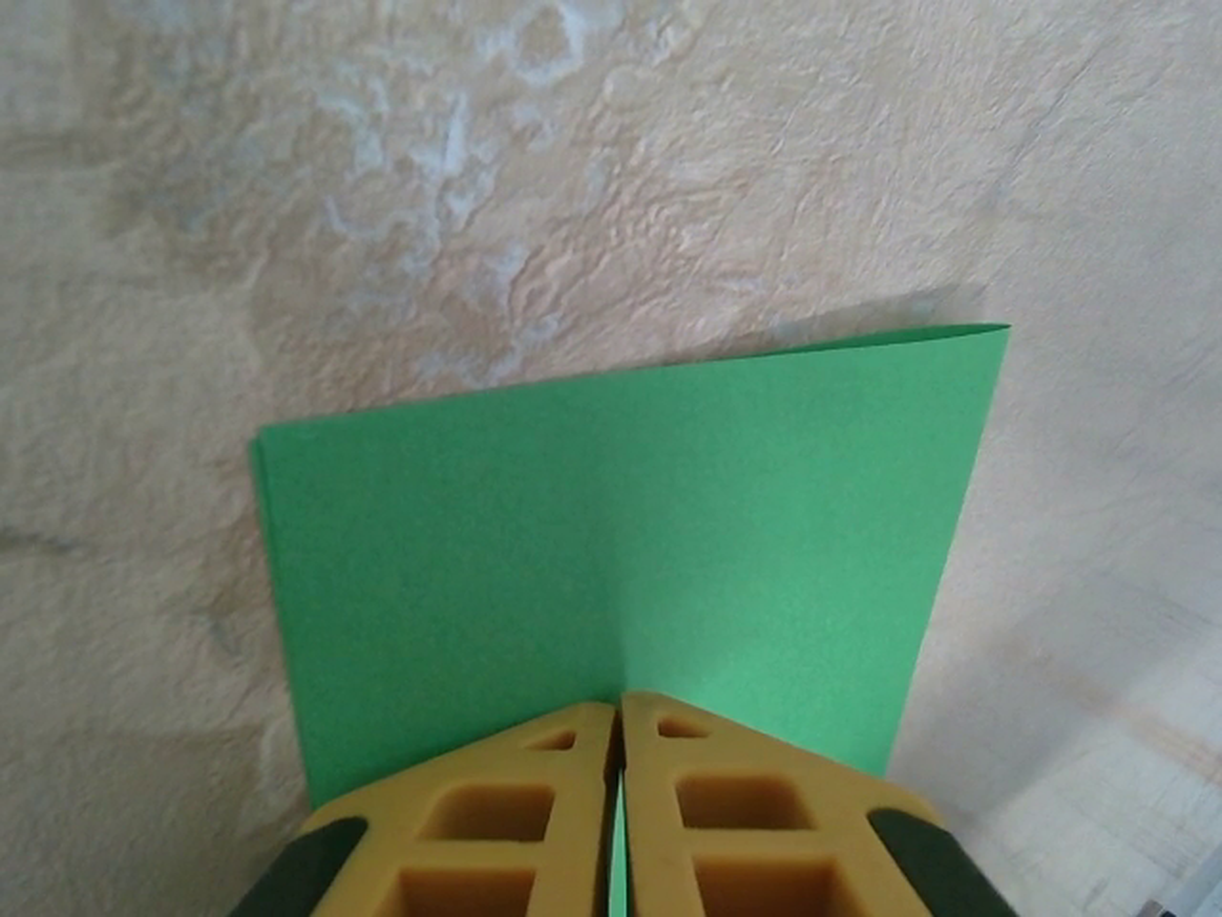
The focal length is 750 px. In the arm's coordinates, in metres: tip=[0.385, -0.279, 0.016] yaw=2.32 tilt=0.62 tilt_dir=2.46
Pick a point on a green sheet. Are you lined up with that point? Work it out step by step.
Green sheet: at (718, 535)
Spot straight below the gripper: (609, 725)
Gap right in the image ≈ 0.014 m
Gap up in the image ≈ 0.024 m
Image right, in the arm's axes = (cos(yaw), sin(yaw)) = (cos(2.32), sin(2.32)) = (-0.681, 0.732)
Image up, in the arm's axes = (-sin(yaw), cos(yaw)) = (-0.732, -0.681)
Move = gap right * image right + gap up * image up = 0.014 * (-0.681, 0.732) + 0.024 * (-0.732, -0.681) = (-0.027, -0.006) m
Goal = tip + move = (0.385, -0.279) + (-0.027, -0.006) = (0.358, -0.285) m
Length of the move = sqrt((-0.027)^2 + (-0.006)^2) = 0.028 m
Lined up (within 0.02 m)? 0.028 >= 0.02, so no
